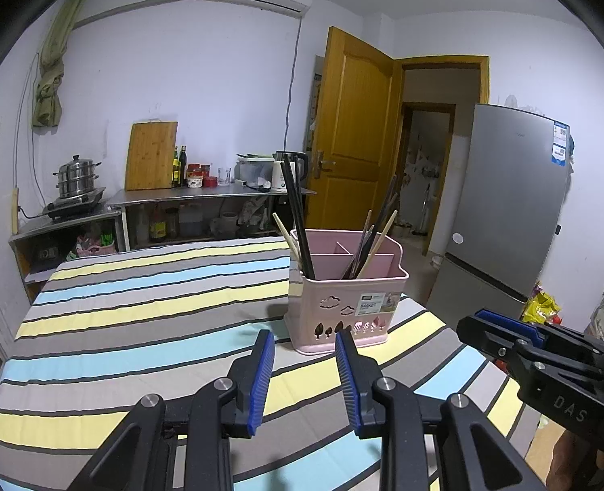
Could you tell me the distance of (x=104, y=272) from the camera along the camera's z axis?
0.42 metres

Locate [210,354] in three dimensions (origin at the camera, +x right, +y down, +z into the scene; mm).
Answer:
(-118, 135, 277)

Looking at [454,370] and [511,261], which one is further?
[511,261]

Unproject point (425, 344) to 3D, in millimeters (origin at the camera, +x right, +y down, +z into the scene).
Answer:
(193, 149, 328)

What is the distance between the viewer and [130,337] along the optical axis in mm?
272

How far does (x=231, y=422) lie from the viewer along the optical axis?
0.06 m

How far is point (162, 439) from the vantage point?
0.05 metres

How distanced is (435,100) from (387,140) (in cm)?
150.4

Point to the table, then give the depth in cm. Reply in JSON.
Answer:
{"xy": [128, 320], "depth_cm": 30.2}

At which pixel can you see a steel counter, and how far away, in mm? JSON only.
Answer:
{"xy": [196, 195], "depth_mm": 1159}

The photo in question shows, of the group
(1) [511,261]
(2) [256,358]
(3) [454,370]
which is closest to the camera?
(2) [256,358]

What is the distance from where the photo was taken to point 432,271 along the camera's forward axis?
7.948 ft

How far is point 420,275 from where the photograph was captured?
2287mm

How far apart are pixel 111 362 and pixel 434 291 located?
130.8 centimetres

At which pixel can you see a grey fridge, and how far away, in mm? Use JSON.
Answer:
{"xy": [508, 200], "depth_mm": 755}

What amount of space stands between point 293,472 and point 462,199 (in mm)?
1174

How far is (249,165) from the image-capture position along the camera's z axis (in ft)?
4.90

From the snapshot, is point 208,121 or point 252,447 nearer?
point 252,447

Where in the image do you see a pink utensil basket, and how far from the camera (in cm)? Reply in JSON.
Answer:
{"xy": [347, 309], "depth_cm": 29.5}

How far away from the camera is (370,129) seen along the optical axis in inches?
66.60

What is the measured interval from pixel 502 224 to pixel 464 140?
82.54 inches

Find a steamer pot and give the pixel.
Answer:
(76,179)
